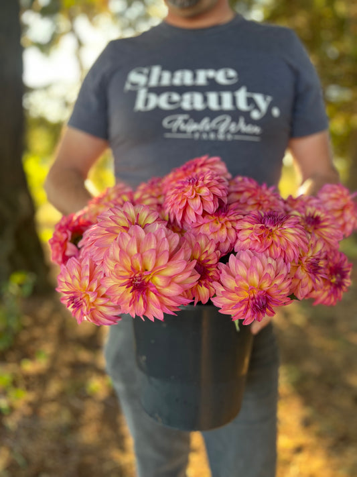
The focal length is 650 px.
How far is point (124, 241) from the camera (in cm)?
102.3
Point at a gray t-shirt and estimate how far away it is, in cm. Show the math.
Pixel: (201, 98)
Edges: (74, 108), (319, 90)
Span in pixels = √((319 - 74)² + (108 - 90)²) = 246 px
Actual span ≈ 57.6 cm
Distance = focal length × actual span / span in pixels = 650 × 57.6 / 246 = 152.2 cm
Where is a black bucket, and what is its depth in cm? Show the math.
Pixel: (193, 367)
Edges: (191, 305), (193, 430)
Span in pixels = √((193 - 191)² + (430 - 305)²) = 125 px
Actual span ≈ 24.0 cm
Distance = focal length × actual span / span in pixels = 650 × 24.0 / 125 = 124.8 cm
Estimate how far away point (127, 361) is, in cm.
153.8
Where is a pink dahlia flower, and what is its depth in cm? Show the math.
Pixel: (149, 272)
Edges: (116, 238), (179, 306)
Span in pixels = √((179 - 116)² + (306 - 238)²) = 93 px
Actual span ≈ 14.7 cm
Distance = focal length × actual span / span in pixels = 650 × 14.7 / 93 = 102.7 cm
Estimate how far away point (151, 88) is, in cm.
150.9
